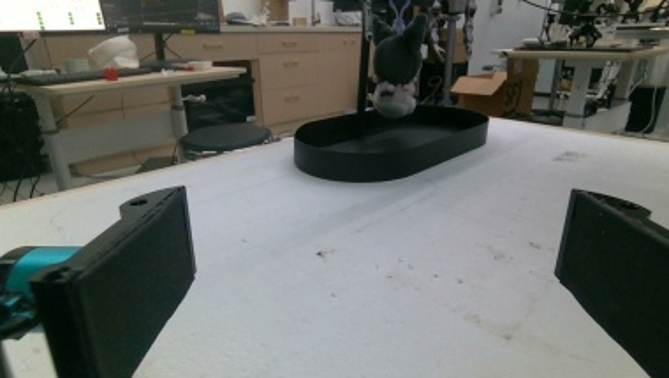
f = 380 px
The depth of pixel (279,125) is 3.1 m.
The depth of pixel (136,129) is 1.8 m.
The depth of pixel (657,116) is 2.9 m.
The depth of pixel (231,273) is 0.2 m.
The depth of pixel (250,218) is 0.3 m.
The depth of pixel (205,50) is 2.5 m.
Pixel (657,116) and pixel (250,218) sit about 3.7 m from each other.
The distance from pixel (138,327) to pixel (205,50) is 2.8 m.
